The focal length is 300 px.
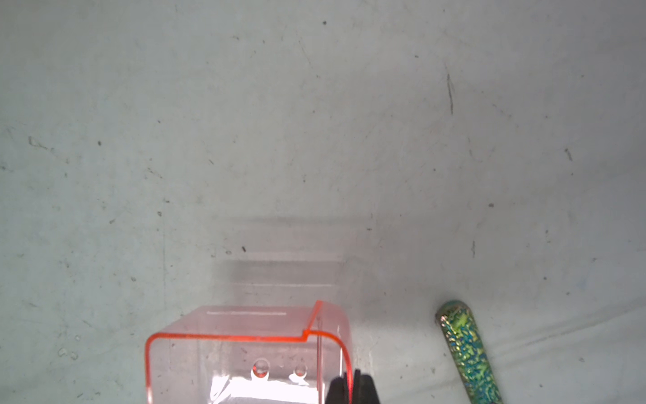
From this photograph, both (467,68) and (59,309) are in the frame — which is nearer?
(467,68)

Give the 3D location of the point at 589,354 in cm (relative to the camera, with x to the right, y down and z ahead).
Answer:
(11.6, 6.1, 11.8)

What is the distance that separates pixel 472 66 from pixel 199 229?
12.4 centimetres

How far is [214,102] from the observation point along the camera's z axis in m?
0.126

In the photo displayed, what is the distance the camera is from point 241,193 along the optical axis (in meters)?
0.127

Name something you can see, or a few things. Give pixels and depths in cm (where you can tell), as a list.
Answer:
- clear pink tray (231,336)
- tabletop (353,113): 12.1 cm
- iridescent handle (475,361): 11.8 cm

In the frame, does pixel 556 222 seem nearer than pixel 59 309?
Yes

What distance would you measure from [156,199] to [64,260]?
47 millimetres

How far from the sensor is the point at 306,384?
12.7 cm

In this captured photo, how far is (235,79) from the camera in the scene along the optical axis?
0.408ft

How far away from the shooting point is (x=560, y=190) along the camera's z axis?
0.377 feet

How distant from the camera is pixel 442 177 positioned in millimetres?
119

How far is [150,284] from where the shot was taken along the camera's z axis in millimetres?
134

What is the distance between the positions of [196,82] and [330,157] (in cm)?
5.8

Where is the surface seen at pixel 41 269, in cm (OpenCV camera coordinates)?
(-11.7, 2.7, 13.8)

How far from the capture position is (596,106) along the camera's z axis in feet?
0.366

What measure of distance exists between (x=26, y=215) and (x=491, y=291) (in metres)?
0.194
